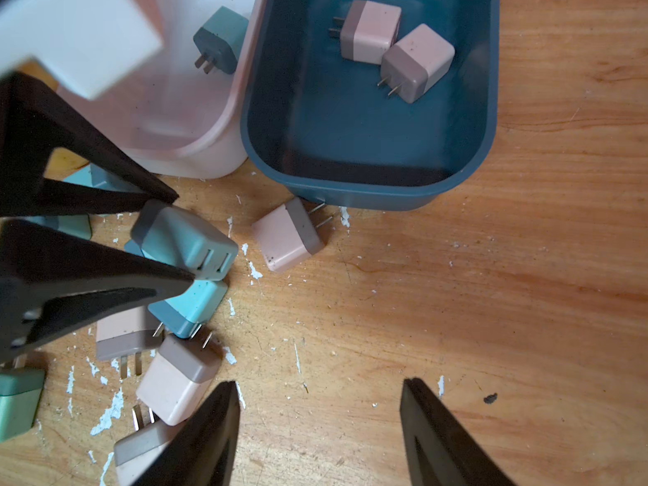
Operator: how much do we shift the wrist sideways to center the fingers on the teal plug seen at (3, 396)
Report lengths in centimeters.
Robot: left by 24.7 cm
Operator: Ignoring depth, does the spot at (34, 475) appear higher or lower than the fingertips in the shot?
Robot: lower
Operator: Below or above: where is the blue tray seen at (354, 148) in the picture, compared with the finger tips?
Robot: above
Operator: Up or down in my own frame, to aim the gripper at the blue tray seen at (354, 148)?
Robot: up
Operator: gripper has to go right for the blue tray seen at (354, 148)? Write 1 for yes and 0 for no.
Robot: 1
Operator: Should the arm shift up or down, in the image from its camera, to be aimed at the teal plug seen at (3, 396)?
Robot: down
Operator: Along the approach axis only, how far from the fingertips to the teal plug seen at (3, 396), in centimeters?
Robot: 7.7 cm
